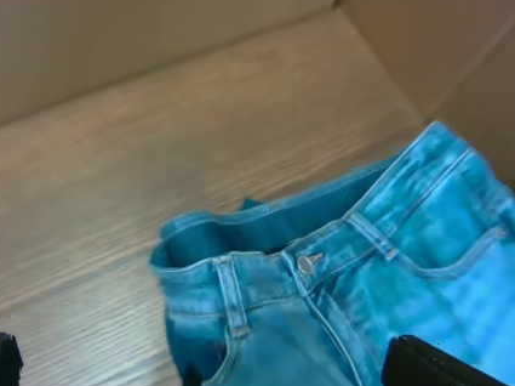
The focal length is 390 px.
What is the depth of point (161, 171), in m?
0.370
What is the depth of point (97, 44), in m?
0.348
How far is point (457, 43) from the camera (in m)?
0.337
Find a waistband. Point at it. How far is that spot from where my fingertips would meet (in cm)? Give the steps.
Where the fingertips would meet: at (200, 356), depth ≈ 9.5 cm
Waistband: at (249, 257), depth ≈ 25.9 cm
Forward = object depth - fingertip depth = 25.9 - 9.5 = 16.4 cm
Right of the fingertips ≈ 3.2 cm
Down from the fingertips ≈ -0.5 cm
Straight-line distance = sqrt(forward^2 + right^2 + down^2) = sqrt(16.4^2 + 3.2^2 + (-0.5)^2) = 16.7 cm
